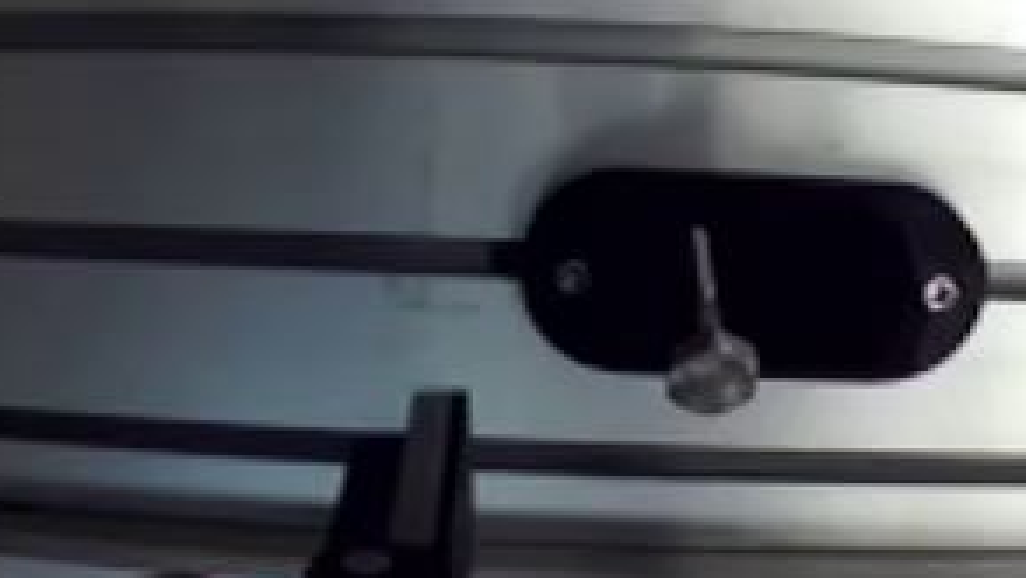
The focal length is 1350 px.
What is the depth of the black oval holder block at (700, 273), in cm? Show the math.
Actual size ≈ 10.4 cm
Edge pixels: (516, 266), (984, 286)
Apparent size = √((984 - 516)² + (286 - 266)²) = 468 px
Depth = focal length × actual size / apparent size = 1350 × 10.4 / 468 = 30.0 cm
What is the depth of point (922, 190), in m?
0.289
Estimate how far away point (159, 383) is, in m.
0.314
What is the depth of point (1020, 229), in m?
0.296
